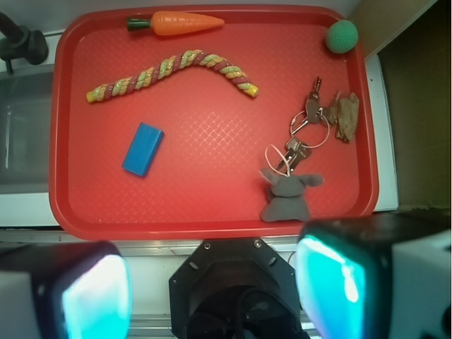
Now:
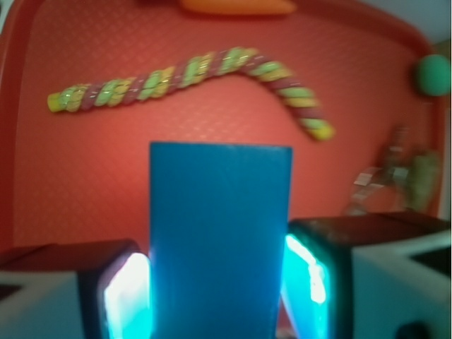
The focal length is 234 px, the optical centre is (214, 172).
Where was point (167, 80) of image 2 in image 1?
[150, 74]
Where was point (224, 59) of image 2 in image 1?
[182, 58]
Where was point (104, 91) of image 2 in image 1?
[116, 85]
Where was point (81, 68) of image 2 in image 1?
[103, 77]
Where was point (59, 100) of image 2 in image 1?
[92, 94]
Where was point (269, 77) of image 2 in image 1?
[211, 63]
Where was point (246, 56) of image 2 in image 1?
[195, 54]
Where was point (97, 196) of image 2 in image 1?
[116, 148]
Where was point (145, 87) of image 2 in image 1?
[138, 80]
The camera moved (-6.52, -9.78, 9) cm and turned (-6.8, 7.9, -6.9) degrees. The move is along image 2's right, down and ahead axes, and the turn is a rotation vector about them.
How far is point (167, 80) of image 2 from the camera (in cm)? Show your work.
In image 1: (150, 74)
Lens distortion: small
With the camera's turn undone = (150, 74) rotated by (6.8, -7.9, 6.9) degrees = (124, 24)
Parallax in y = 24 - 80 = -56 px
Pixels from centre = 24 - 172 = -148 px
Depth = (focal length * move down - pixels from centre * move ahead) / parallax = (234 * (-9.78) - (-148) * 9) / (-56) = (-2288.52 - (-1332)) / (-56) = -956.52 / (-56) = 17.1 cm
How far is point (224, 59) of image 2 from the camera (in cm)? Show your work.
In image 1: (182, 58)
Lens distortion: small
With the camera's turn undone = (182, 58) rotated by (6.8, -7.9, 6.9) degrees = (162, 12)
Parallax in x = 162 - 224 = -62 px
Pixels from centre = 162 - 214 = -52 px
Depth = (focal length * move right - pixels from centre * move ahead) / parallax = (234 * (-6.52) - (-52) * 9) / (-62) = (-1525.68 - (-468)) / (-62) = -1057.68 / (-62) = 17.1 cm
